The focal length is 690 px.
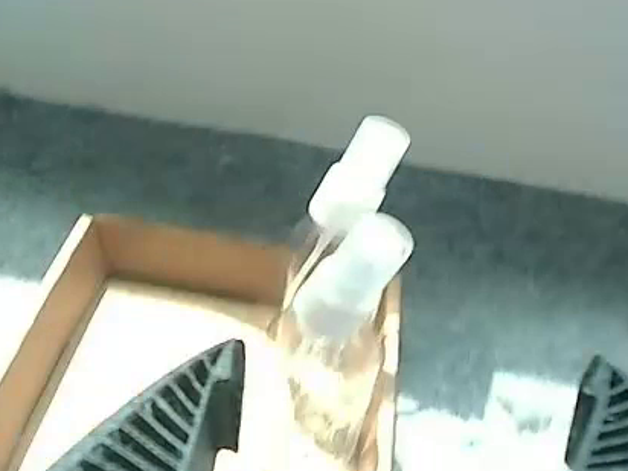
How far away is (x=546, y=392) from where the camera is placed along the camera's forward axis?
0.332 m

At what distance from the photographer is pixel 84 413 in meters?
0.296

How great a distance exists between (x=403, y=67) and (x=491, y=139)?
0.074m

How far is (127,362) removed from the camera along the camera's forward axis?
31.6 centimetres

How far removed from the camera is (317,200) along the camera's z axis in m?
0.248

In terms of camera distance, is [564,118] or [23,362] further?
[564,118]

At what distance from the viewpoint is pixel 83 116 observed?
444mm

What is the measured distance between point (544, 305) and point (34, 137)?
0.317m

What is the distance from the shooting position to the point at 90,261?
12.88 inches

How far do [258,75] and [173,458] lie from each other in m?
0.342

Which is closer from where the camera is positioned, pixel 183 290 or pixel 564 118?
pixel 183 290

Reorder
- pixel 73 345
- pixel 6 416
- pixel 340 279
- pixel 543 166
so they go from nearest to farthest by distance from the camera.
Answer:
pixel 340 279
pixel 6 416
pixel 73 345
pixel 543 166

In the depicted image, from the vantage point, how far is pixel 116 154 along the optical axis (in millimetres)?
420

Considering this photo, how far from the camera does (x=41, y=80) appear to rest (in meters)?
0.441

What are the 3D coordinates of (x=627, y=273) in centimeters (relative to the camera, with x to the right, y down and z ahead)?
(17.9, 2.2, 39.6)

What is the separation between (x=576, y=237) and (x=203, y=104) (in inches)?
9.63

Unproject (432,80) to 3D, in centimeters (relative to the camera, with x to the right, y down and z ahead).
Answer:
(6.9, -9.1, 40.0)

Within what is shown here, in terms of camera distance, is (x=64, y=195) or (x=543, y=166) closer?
(x=64, y=195)

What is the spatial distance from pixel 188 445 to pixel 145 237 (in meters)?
0.239

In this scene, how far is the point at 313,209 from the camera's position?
9.91 inches

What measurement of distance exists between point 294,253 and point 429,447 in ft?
0.350

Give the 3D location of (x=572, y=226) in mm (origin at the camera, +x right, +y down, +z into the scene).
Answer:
(157, -6, 422)

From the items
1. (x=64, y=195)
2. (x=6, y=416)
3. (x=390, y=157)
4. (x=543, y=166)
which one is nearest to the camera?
(x=390, y=157)
